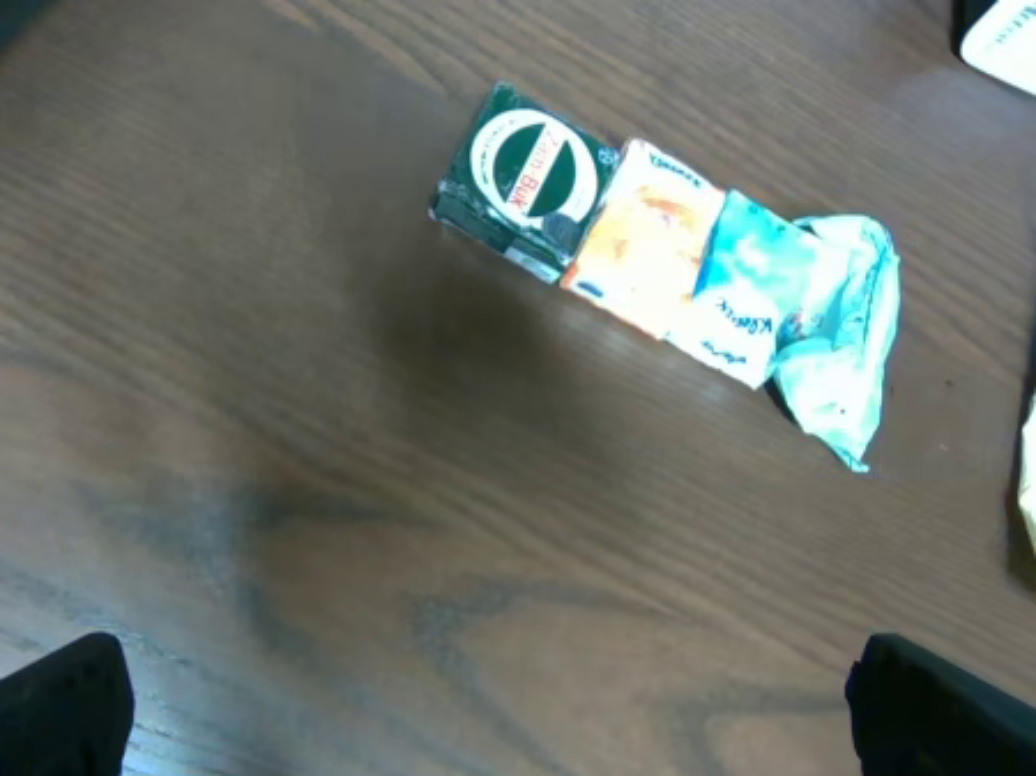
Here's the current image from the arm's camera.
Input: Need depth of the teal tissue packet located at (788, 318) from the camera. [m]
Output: Around 0.321 m.
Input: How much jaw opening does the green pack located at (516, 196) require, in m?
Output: I'd estimate 0.061 m.
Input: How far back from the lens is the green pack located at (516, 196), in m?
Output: Looks like 0.304 m.
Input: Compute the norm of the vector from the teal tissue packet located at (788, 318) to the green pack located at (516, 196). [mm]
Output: They're about 128 mm apart.
